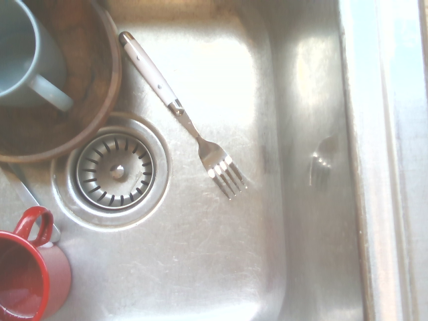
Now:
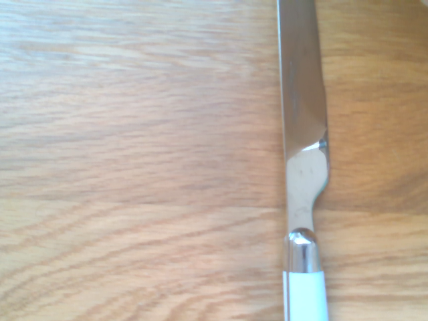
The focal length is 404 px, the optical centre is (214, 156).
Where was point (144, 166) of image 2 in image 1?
out of view
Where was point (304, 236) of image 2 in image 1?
out of view
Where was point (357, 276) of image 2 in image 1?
out of view
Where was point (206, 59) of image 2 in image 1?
out of view
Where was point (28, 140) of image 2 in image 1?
out of view
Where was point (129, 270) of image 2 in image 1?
out of view
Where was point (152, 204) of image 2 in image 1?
out of view
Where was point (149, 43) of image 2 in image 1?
out of view
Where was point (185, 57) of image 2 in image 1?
out of view
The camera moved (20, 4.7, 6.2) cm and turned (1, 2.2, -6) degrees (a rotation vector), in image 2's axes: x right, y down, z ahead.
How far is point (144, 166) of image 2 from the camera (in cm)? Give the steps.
Match in image 1: out of view, so can't triangulate
Estimated depth ~ 15.9 cm
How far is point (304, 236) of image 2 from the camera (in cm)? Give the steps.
Match in image 1: out of view, so can't triangulate
Estimated depth ~ 15.3 cm
